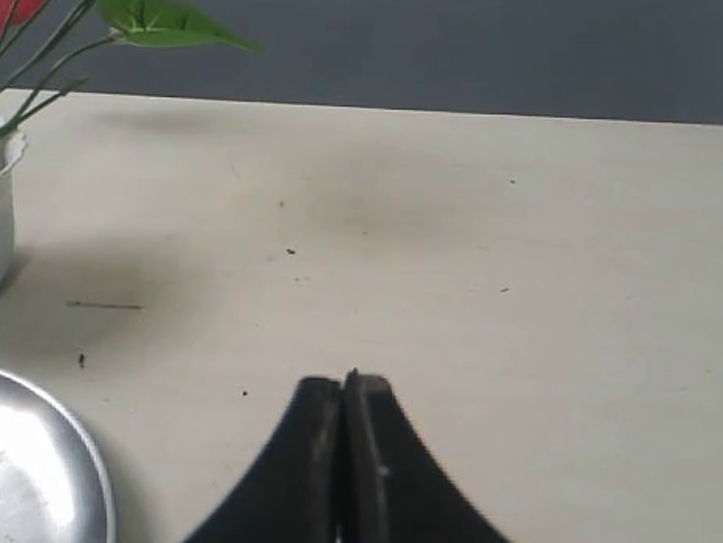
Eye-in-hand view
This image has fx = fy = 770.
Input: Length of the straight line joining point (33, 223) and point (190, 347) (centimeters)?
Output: 17.1
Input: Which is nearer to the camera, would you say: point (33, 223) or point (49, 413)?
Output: point (49, 413)
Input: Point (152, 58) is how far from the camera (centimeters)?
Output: 95.3
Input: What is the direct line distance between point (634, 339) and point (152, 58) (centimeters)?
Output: 73.1
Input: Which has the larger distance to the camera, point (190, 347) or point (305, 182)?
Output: point (305, 182)
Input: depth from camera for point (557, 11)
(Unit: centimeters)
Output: 89.9
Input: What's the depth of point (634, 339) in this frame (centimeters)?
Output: 43.0
